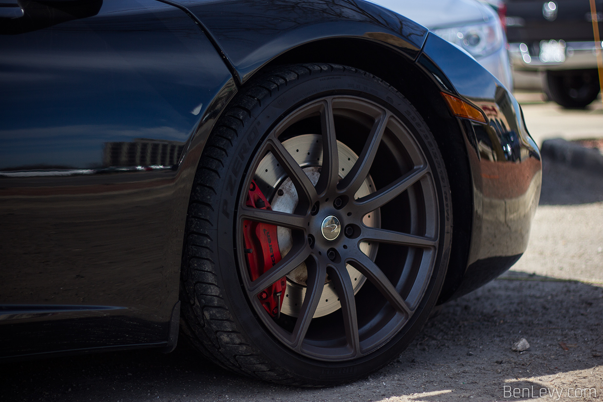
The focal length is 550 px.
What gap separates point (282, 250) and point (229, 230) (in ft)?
1.00

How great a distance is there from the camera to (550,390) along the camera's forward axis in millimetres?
1653

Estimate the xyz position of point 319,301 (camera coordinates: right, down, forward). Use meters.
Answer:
(0.06, 0.31, 1.72)

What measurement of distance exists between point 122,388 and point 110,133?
2.76 feet

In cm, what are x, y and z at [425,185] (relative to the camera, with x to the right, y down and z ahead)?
(42, -5, 185)

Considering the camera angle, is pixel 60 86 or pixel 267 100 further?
pixel 267 100

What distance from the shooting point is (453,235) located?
1955 mm

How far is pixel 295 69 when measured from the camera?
1616 mm

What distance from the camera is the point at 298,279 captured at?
1.80m

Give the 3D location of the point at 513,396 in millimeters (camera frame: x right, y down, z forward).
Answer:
(625, 575, 1619)

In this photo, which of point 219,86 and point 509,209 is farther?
point 509,209

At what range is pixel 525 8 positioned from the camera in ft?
26.7

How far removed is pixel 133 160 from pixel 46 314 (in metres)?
0.41

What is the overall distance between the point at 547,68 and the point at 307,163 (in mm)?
7362

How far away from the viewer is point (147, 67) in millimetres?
1362

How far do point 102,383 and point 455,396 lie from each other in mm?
1082

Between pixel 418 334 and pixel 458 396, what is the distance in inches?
21.2

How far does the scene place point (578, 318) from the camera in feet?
7.62

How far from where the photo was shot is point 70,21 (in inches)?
51.6

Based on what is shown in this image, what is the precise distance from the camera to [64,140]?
1247 millimetres

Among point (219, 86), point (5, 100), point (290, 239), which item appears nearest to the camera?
point (5, 100)

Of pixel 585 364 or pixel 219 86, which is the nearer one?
pixel 219 86

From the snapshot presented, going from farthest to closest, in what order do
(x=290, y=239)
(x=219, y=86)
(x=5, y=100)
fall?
(x=290, y=239) > (x=219, y=86) > (x=5, y=100)
